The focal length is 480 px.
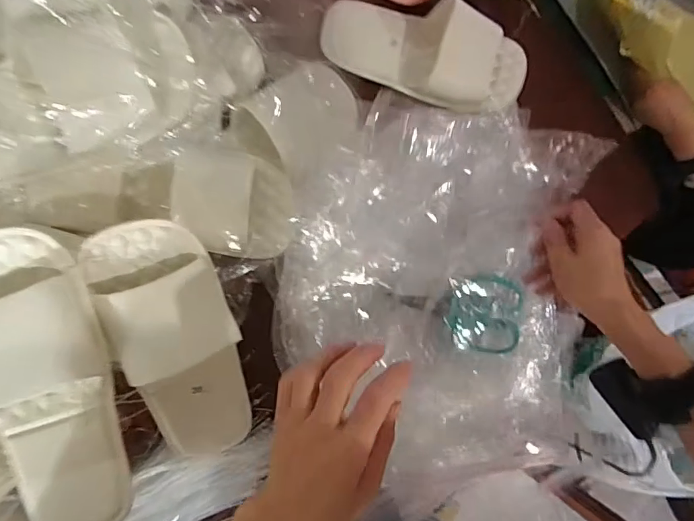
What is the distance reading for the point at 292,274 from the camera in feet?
1.573

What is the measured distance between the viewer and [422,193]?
503 mm

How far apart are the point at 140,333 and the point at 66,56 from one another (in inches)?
8.57

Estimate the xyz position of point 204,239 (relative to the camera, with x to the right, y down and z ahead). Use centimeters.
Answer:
(-13.1, -1.9, 44.0)

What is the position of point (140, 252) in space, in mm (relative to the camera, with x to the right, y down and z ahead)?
(-166, -6, 382)

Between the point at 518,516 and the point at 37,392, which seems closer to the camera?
the point at 37,392

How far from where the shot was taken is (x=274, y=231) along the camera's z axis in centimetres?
48.7

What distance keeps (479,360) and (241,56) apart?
415 millimetres

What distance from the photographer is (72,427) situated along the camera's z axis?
356 millimetres

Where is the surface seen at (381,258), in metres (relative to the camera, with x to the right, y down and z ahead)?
(0.037, -0.001, 0.507)

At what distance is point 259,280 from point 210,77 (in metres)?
0.207

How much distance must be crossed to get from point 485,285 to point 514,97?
0.752 ft

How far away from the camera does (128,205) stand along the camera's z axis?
0.437 metres

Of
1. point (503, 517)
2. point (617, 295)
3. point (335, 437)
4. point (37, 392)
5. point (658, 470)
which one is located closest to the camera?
point (335, 437)

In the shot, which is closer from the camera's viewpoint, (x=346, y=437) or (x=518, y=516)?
(x=346, y=437)

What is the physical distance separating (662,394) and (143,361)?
1.354 feet

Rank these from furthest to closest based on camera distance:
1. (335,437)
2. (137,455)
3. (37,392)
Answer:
(137,455), (37,392), (335,437)

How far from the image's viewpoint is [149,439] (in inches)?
18.46

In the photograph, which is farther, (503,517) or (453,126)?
(503,517)

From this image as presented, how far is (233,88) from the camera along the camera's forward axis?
490mm

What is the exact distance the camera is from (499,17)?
0.580 metres

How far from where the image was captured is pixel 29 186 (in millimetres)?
396

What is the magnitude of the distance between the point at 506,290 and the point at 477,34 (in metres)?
0.284
